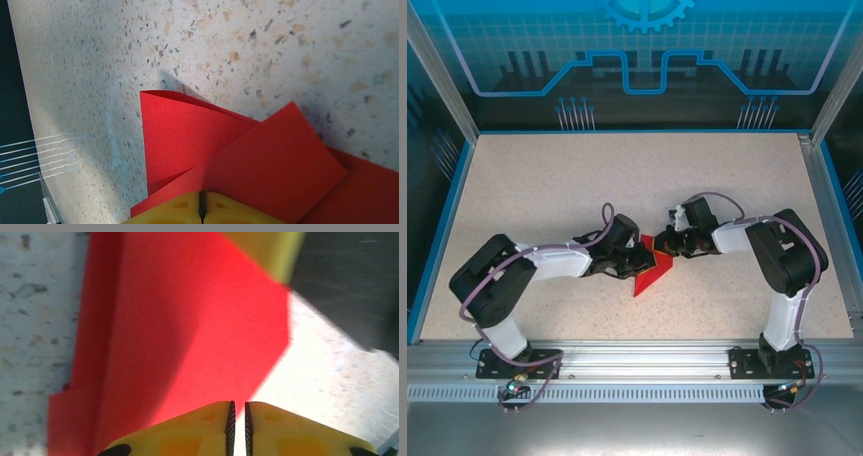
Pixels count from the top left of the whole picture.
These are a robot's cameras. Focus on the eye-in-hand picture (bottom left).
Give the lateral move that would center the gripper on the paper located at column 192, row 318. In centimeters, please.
1.8 centimeters to the left.
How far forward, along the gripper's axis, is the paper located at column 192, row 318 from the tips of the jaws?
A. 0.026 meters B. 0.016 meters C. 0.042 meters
A. 0.026 meters
